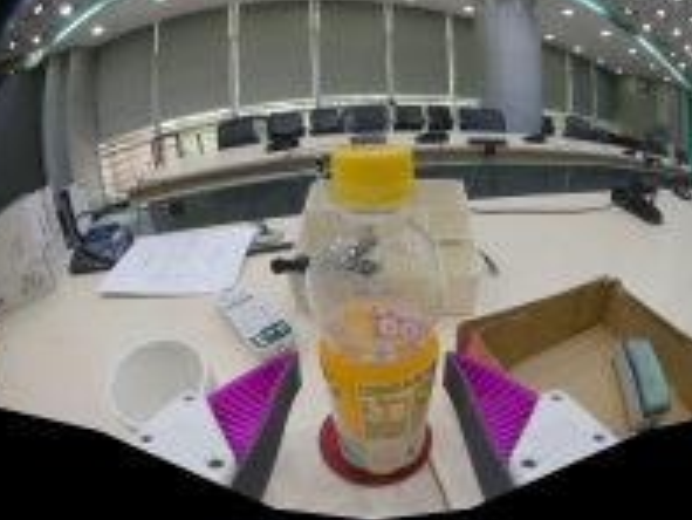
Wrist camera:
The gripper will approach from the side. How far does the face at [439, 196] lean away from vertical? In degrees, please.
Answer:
43°.
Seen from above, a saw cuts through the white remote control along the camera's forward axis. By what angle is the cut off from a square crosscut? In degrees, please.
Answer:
48°.
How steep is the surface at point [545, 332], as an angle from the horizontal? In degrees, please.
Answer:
83°.
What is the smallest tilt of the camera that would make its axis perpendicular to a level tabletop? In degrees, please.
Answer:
62°.
